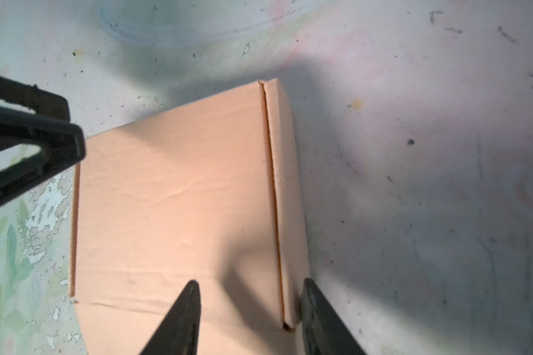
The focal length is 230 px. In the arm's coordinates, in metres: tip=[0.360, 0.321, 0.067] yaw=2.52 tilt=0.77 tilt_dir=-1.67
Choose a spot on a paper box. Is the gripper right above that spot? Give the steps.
Paper box: at (189, 205)
Going straight down, the gripper lands at: (248, 288)
Gap right in the image: about -0.033 m
Gap up in the image: about 0.033 m
Image right, in the arm's axes = (cos(yaw), sin(yaw)) = (cos(2.52), sin(2.52)) = (-0.813, 0.582)
Image up, in the arm's axes = (-sin(yaw), cos(yaw)) = (-0.582, -0.813)
Move = gap right * image right + gap up * image up = -0.033 * (-0.813, 0.582) + 0.033 * (-0.582, -0.813) = (0.008, -0.046) m
Target = tip + move = (0.360, 0.321) + (0.008, -0.046) = (0.368, 0.275) m
Length of the move = sqrt(0.008^2 + (-0.046)^2) = 0.047 m
Lined up (within 0.02 m)? 0.047 >= 0.02, so no
